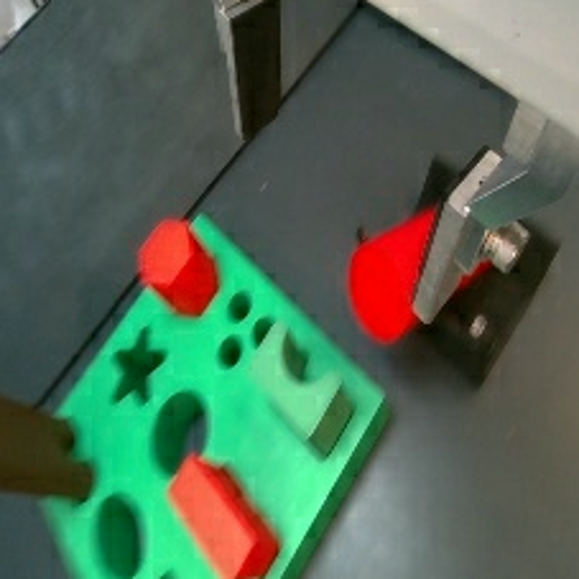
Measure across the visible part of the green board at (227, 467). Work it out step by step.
Actual size ≈ 24.1 cm
Edge pixels: (88, 367), (320, 534)
Size in pixels = √((320 − 88)² + (534 − 367)²) = 286 px
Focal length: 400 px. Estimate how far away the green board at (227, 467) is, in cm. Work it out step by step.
Distance from the camera = focal length × actual size / size in pixels = 400 × 24.1 / 286 = 33.7 cm
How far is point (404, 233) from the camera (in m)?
0.259
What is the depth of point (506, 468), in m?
0.303
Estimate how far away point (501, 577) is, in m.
0.281
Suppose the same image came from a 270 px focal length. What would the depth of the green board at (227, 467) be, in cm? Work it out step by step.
Distance from the camera = focal length × actual size / size in pixels = 270 × 24.1 / 286 = 22.8 cm
